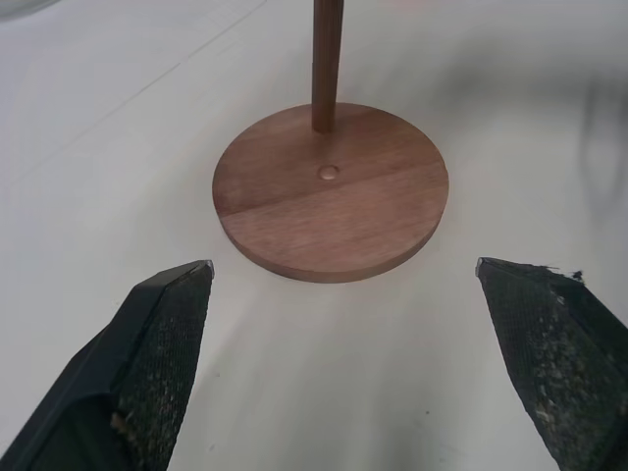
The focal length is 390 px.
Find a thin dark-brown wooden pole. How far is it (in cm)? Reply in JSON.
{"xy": [324, 49], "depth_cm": 20.2}
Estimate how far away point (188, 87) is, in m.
0.310
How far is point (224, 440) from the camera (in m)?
0.157
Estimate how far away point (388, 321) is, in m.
0.184
